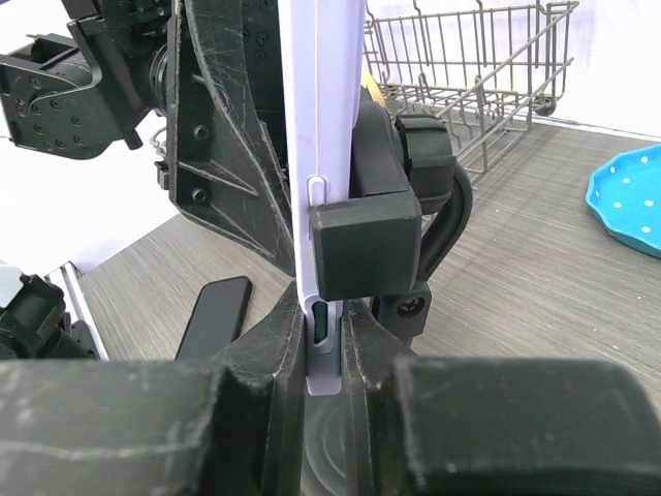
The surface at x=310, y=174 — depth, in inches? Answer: 3.4 inches
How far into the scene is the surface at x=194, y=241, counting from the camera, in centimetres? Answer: 67.8 centimetres
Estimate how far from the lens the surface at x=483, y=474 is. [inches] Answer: 1.1 inches
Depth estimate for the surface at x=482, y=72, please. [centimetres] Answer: 68.9 centimetres
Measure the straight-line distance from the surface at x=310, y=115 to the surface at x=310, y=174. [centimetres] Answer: 1.3 centimetres
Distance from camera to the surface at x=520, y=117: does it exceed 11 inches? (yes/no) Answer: Yes
